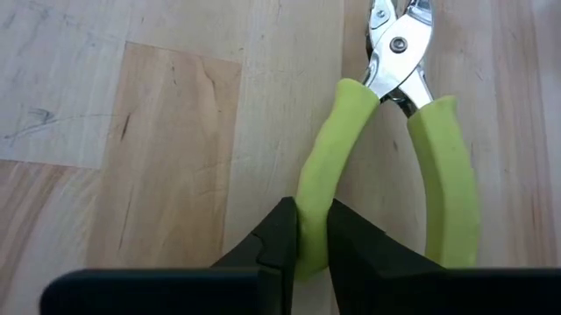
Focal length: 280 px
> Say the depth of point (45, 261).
8.6 centimetres, roughly.
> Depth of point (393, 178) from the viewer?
I'd estimate 12.3 centimetres.
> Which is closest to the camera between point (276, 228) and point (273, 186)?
The closer one is point (276, 228).
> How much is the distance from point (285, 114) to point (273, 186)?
Best guess: 2.9 centimetres.
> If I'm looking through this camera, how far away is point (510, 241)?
The camera is 13.5 centimetres from point (510, 241).
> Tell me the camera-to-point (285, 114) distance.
Approximately 11.3 centimetres.
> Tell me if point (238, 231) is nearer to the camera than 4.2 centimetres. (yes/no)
No.
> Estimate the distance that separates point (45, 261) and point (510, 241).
That's roughly 19.0 centimetres.
